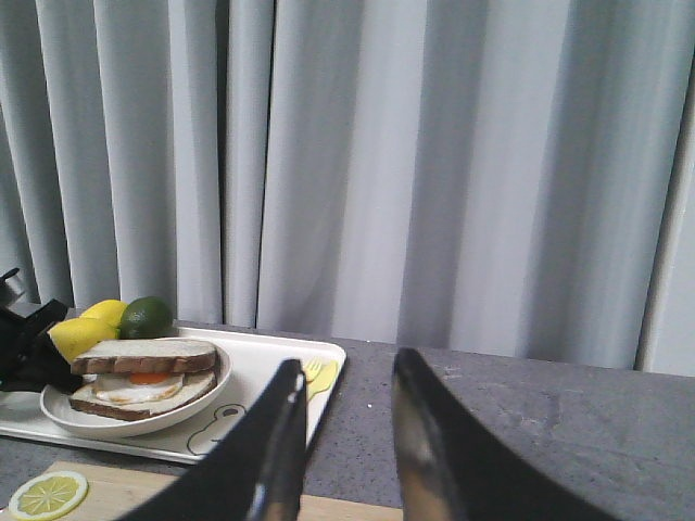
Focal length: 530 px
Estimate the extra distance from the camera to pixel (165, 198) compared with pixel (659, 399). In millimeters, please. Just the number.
189
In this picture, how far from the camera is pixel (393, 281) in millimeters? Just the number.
780
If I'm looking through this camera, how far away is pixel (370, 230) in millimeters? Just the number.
784
